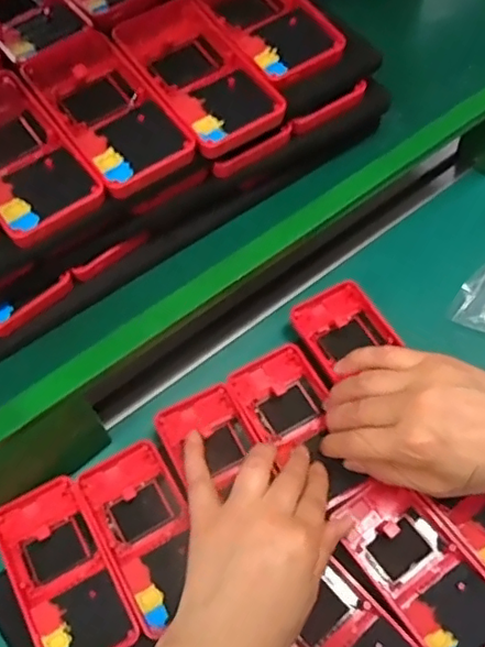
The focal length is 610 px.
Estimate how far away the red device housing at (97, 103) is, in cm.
38.3
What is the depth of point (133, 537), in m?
0.408
